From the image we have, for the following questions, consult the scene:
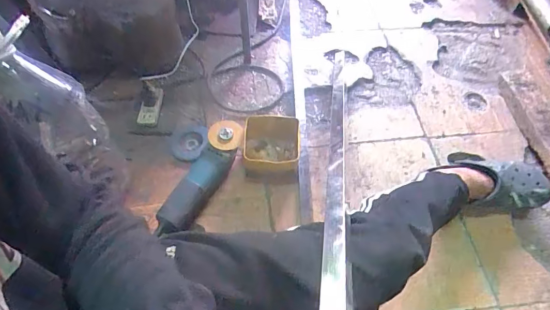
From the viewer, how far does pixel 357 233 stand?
0.468m

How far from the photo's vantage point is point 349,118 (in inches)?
37.05

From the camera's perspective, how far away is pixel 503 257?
774mm

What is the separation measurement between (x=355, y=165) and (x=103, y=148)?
0.523 m

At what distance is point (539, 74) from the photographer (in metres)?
1.128

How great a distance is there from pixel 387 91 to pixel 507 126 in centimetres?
30.9

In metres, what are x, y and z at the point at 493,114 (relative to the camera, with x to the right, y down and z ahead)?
(0.567, -0.106, 1.002)

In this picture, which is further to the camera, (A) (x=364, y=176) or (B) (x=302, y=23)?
(B) (x=302, y=23)

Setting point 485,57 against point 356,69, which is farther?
point 485,57

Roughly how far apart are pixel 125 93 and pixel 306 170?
0.461 m

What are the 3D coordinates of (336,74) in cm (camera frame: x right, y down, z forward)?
(16.7, -21.8, 105.1)

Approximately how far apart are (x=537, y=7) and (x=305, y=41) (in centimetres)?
73.1

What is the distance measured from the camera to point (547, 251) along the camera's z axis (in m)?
0.792

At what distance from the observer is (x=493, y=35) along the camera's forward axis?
1.200 meters

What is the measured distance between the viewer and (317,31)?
1062 millimetres

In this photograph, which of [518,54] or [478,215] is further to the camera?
[518,54]

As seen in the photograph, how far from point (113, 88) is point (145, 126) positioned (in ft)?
0.409

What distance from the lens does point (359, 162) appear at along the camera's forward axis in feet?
2.896

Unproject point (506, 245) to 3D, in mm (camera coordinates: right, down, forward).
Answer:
(478, 187, 789)

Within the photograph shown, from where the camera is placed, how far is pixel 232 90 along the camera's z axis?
953 millimetres

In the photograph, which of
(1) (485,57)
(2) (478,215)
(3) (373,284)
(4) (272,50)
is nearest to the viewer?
(3) (373,284)

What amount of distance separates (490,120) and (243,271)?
0.850 meters

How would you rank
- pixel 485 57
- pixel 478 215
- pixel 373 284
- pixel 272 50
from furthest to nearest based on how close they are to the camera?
pixel 485 57, pixel 272 50, pixel 478 215, pixel 373 284
